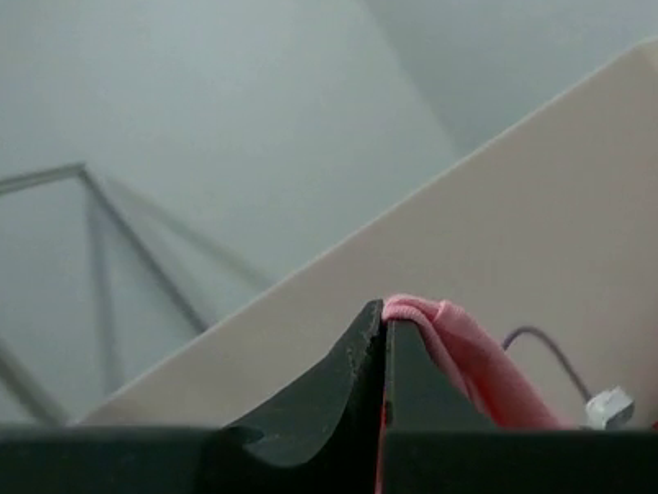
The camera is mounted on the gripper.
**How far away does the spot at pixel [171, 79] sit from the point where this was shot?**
1.989 m

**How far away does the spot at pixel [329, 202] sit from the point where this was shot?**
2.098 m

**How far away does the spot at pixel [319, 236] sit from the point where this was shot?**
2.120 m

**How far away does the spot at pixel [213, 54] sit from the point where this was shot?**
1.981 m

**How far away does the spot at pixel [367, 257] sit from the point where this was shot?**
0.869 m

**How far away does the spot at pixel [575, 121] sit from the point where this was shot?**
0.859 m

